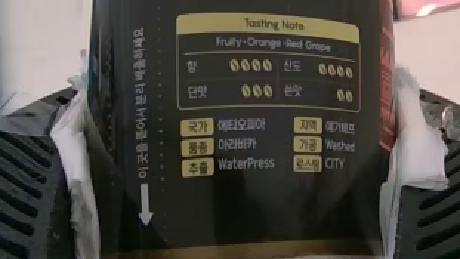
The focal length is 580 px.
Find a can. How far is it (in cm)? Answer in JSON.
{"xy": [243, 120], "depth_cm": 9.2}
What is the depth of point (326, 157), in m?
0.095
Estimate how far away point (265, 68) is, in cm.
9.4
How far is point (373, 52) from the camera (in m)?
0.104
